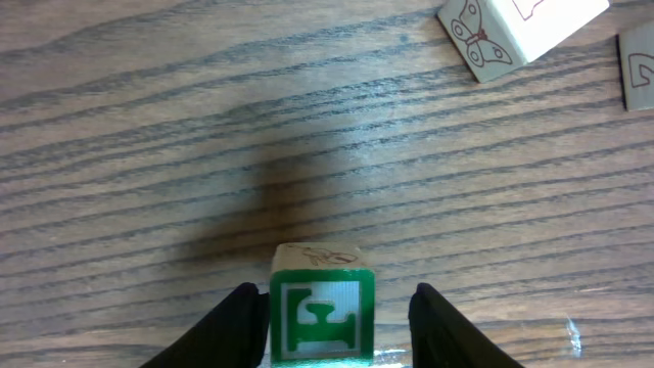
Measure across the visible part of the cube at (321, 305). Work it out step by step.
True size ≈ 2.6 cm
Edges: (271, 305), (374, 305)
Size in the image = 374 − 271 = 103 px
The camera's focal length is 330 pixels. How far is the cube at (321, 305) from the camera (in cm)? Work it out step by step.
Distance from the camera = focal length × true size / size in the image = 330 × 2.6 / 103 = 8.3 cm
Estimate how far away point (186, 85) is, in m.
0.116
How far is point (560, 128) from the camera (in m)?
0.127
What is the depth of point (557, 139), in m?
0.127
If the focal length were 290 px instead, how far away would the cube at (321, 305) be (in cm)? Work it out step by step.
Distance from the camera = focal length × true size / size in the image = 290 × 2.6 / 103 = 7.3 cm
